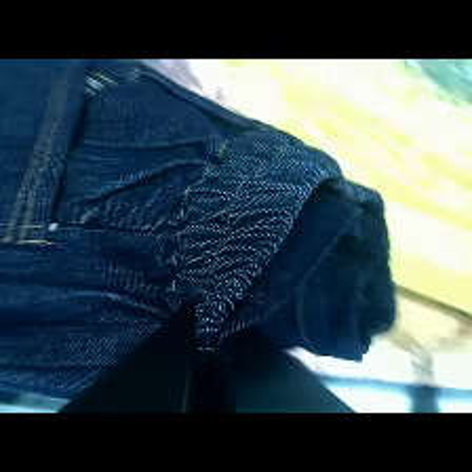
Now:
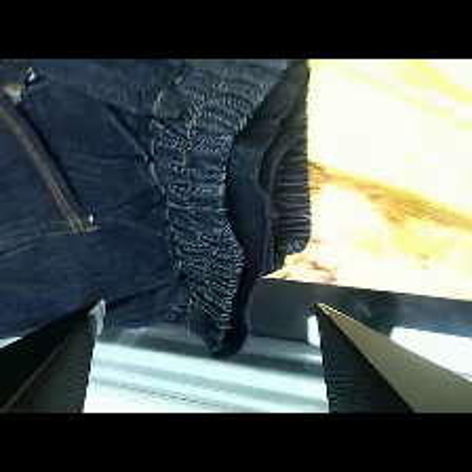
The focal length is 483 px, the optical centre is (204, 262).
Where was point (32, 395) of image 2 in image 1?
on the gripper
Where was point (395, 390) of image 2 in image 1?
on the gripper
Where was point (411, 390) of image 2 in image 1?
on the gripper
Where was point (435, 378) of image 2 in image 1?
on the gripper
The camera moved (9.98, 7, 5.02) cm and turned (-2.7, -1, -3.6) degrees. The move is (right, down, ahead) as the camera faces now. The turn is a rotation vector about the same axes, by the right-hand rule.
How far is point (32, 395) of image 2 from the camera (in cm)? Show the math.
Same point in image 1: it moves with the camera, so can't triangulate
Depth by eye ≈ 11.3 cm
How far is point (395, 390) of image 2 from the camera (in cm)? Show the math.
Same point in image 1: it moves with the camera, so can't triangulate
Depth by eye ≈ 12.4 cm
